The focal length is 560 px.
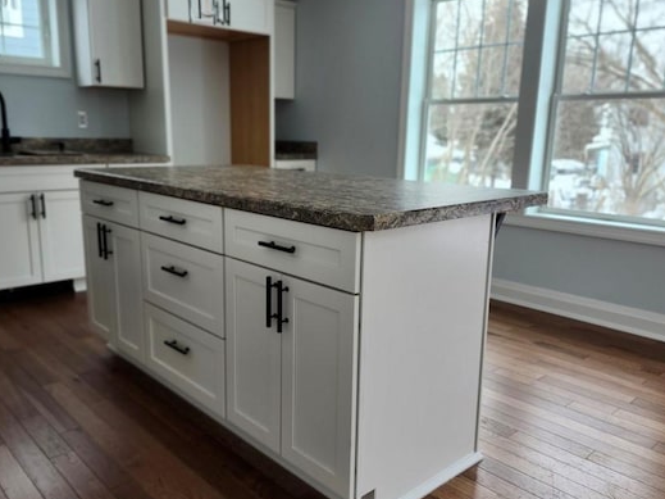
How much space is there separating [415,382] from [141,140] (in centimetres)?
345

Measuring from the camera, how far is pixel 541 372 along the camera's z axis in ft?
8.97

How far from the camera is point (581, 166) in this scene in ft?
11.8

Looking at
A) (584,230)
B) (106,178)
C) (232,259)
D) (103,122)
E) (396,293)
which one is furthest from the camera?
(103,122)

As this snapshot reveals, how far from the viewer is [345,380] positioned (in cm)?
151

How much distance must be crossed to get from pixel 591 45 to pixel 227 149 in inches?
121

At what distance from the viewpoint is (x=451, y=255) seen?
171 centimetres

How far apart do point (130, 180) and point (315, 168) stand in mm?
2904

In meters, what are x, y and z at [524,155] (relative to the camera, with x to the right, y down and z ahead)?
(1.24, -0.60, 3.68)

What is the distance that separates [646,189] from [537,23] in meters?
1.20

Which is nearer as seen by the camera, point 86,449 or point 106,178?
point 86,449

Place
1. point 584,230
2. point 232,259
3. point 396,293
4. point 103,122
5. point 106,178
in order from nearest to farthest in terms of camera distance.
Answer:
point 396,293, point 232,259, point 106,178, point 584,230, point 103,122

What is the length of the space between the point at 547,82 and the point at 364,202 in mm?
2563

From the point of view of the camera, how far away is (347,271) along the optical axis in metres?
1.44

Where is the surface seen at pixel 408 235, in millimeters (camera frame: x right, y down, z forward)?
(205, -38, 1540)

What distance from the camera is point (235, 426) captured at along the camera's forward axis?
2030 millimetres

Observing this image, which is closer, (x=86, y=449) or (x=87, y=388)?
(x=86, y=449)

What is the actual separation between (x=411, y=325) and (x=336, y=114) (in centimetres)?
347

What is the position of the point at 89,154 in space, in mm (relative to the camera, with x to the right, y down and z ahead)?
(-1800, -700, 4105)

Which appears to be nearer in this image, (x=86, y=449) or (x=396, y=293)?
(x=396, y=293)

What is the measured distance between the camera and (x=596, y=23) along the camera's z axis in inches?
136

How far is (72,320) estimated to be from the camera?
3.35 metres

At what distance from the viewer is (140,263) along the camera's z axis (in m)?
2.38
